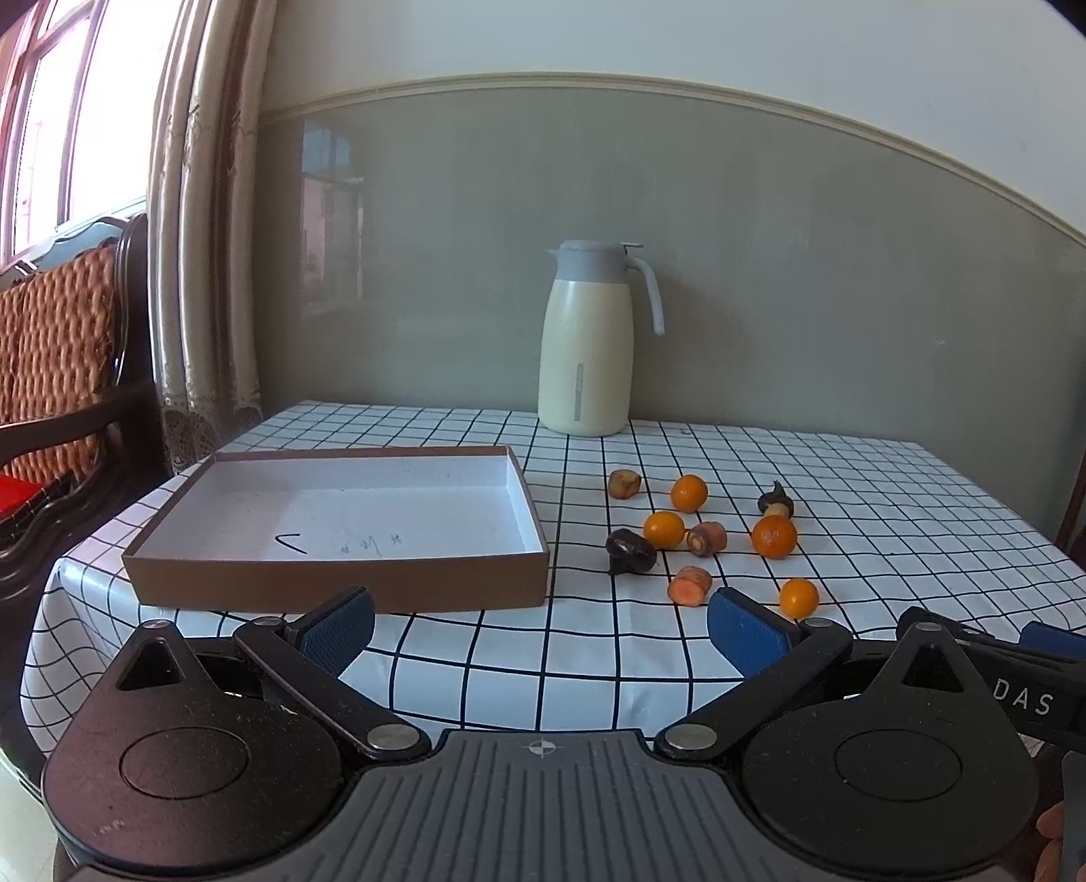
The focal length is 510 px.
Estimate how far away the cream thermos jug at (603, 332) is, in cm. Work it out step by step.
True size ≈ 26.1 cm
Edge pixels: (595, 436), (610, 243)
Size in pixels = sqrt((610 - 595)^2 + (436 - 243)^2) = 194 px
Distance = focal length * true size / size in pixels = 510 * 26.1 / 194 = 68.6 cm
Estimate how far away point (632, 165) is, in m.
0.66
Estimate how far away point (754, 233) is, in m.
0.68
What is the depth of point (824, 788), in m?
0.05
